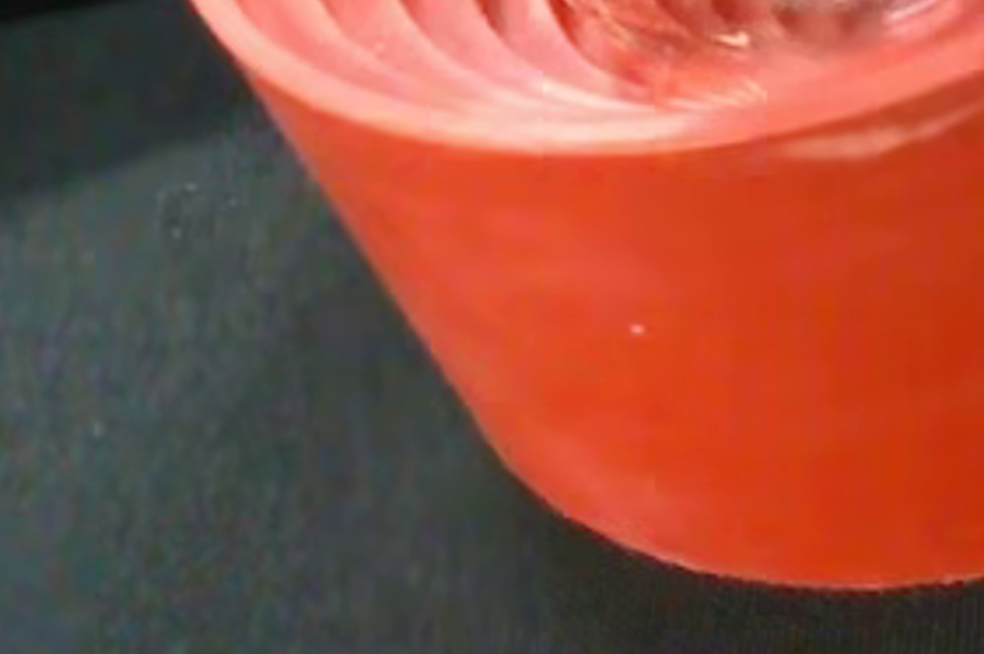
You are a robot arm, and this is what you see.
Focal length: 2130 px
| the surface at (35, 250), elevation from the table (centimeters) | 0.0 |
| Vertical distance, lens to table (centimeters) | 13.4 |
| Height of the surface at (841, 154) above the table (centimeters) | 4.7 |
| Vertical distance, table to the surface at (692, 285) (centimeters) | 3.7 |
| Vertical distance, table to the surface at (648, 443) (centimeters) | 1.9 |
